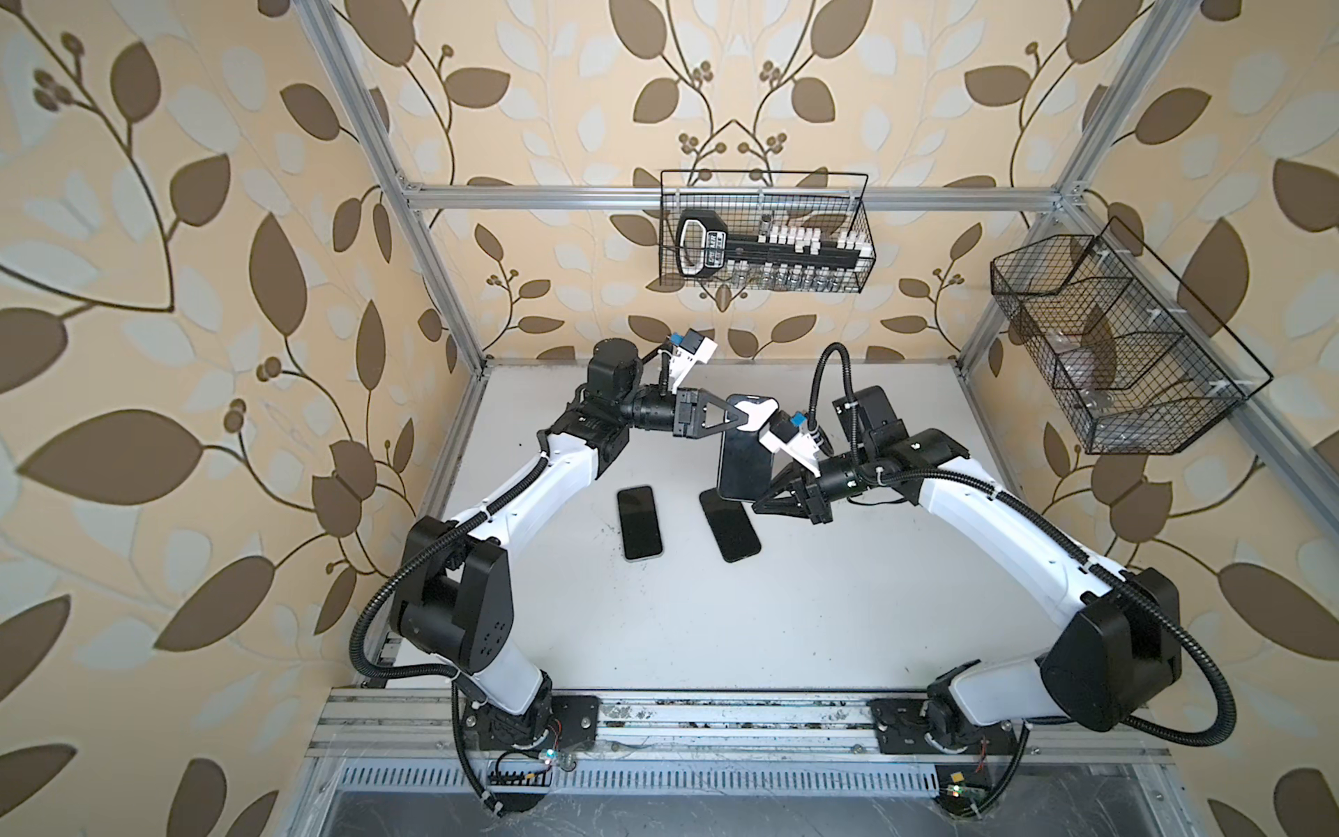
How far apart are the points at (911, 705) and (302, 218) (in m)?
1.130
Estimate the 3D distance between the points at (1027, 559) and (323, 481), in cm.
90.5
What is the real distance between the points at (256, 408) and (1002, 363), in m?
1.342
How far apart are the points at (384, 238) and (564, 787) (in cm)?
94.3
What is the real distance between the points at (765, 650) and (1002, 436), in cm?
73.3
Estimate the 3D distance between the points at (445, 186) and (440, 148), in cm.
6.6
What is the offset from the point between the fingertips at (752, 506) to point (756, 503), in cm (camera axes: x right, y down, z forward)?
0.3, -0.7, -1.4
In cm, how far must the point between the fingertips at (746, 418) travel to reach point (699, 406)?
7.0
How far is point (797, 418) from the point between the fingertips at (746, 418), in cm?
7.4
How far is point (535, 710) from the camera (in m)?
0.661
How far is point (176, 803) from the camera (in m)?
0.553
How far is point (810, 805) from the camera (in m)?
0.697
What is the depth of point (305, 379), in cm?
73.5
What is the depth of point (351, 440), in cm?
82.8
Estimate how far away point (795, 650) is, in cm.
82.1
